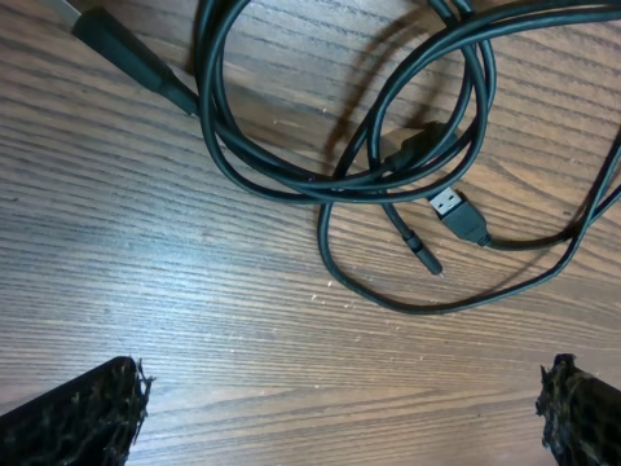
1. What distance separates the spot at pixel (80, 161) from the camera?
Approx. 15.3 centimetres.
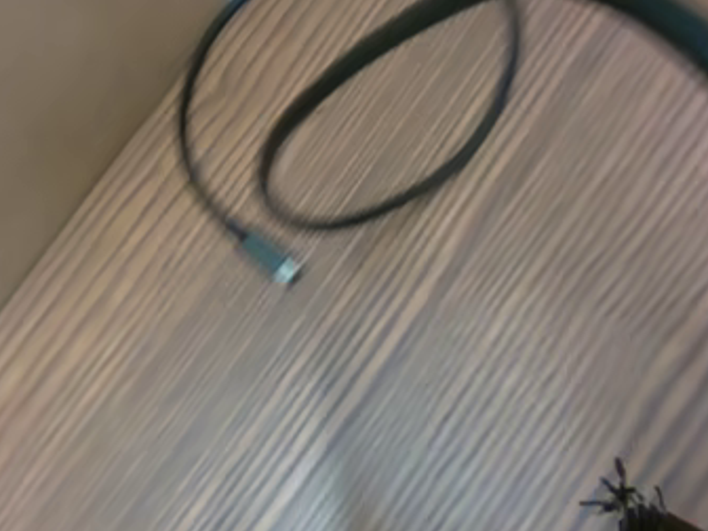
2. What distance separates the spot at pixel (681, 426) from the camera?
Approx. 22.6 centimetres.
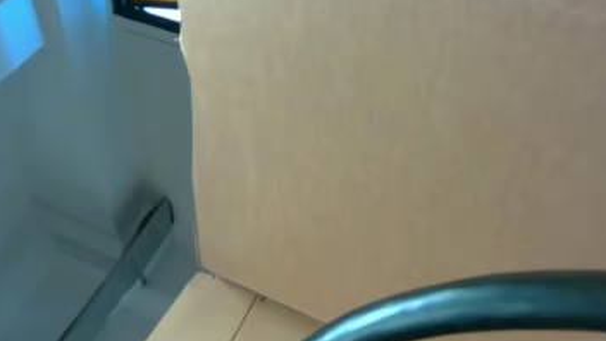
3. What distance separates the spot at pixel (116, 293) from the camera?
Approx. 426.0 centimetres.
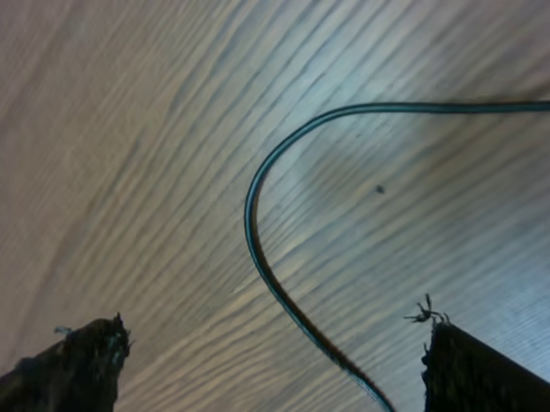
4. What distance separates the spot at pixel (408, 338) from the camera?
Approx. 22.3 centimetres.
